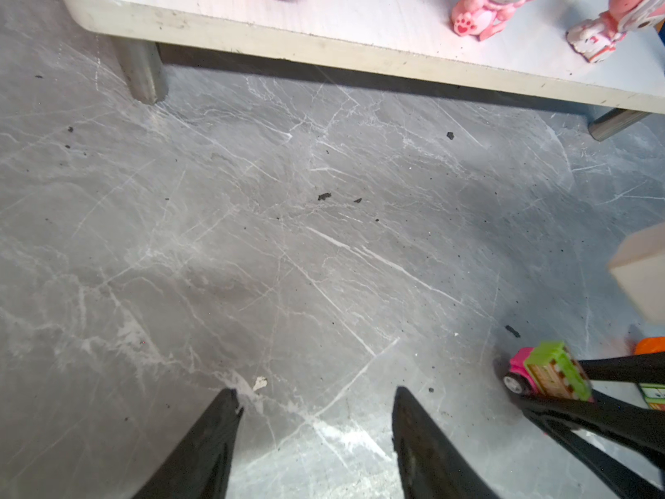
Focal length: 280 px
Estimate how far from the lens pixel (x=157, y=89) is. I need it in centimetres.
Roughly 16.5 centimetres from the viewpoint.
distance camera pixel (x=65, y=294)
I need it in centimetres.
13.1 centimetres or so.
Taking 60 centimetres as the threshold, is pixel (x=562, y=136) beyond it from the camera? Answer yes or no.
No.
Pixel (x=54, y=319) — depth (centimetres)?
About 12.7 centimetres from the camera.
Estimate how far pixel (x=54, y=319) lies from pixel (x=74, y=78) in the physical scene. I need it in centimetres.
Around 13.4 centimetres, point to point.
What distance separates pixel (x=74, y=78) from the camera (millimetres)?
The depth is 158 millimetres.
